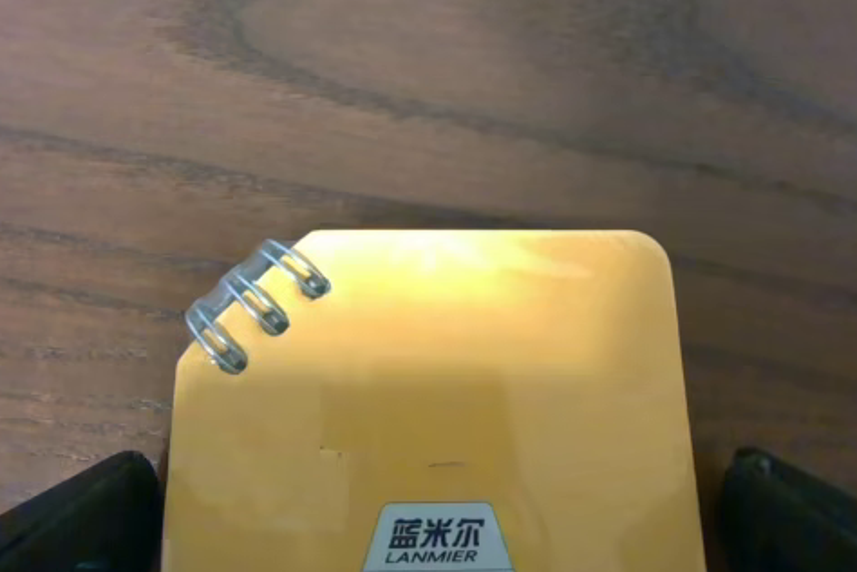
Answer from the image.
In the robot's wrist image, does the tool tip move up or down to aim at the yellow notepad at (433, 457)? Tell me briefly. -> Needs to go up.
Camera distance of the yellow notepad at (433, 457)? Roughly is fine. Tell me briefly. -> It's roughly 9 cm from the lens.
